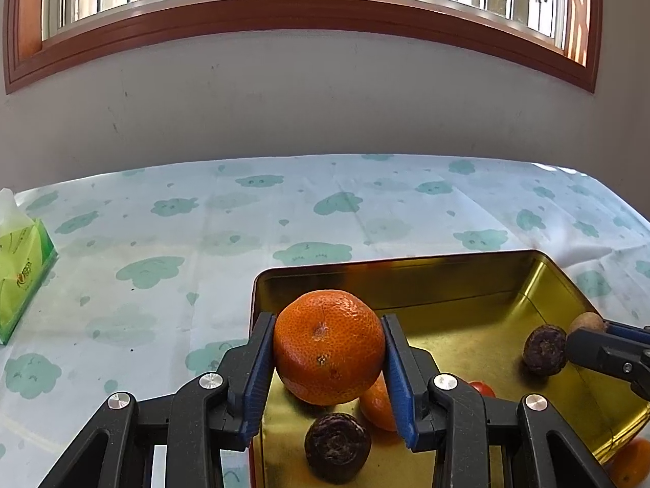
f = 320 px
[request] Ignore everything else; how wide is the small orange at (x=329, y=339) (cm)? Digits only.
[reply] 3.8
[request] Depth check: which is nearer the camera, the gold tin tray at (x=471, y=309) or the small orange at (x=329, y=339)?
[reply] small orange
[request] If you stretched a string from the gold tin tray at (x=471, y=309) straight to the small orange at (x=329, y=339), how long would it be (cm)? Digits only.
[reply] 18.6
